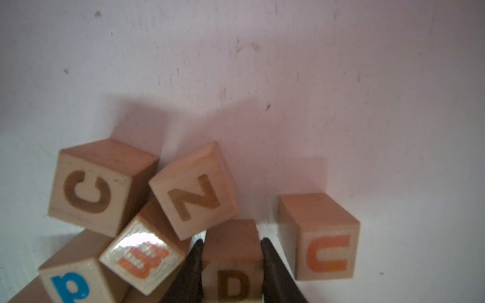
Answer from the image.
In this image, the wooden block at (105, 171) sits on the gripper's left.
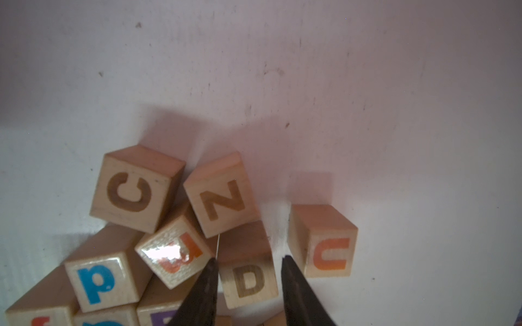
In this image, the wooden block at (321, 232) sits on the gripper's right.
